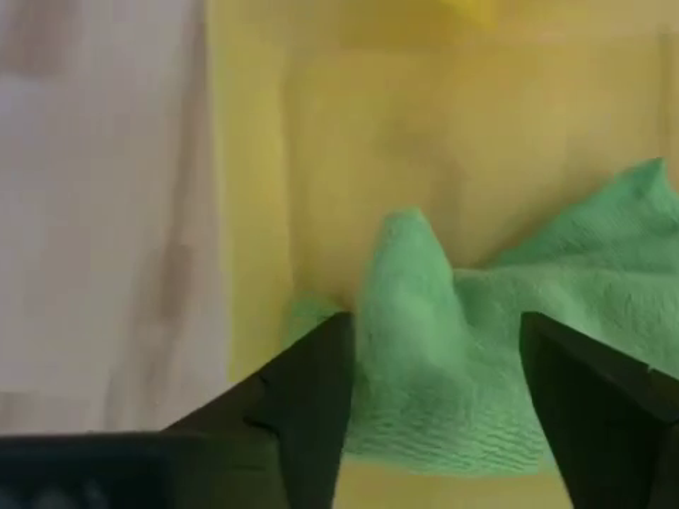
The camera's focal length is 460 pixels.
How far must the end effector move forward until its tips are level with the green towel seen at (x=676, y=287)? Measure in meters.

0.051 m more.

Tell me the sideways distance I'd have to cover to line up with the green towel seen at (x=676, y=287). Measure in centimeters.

Roughly 8.4 cm to the right.

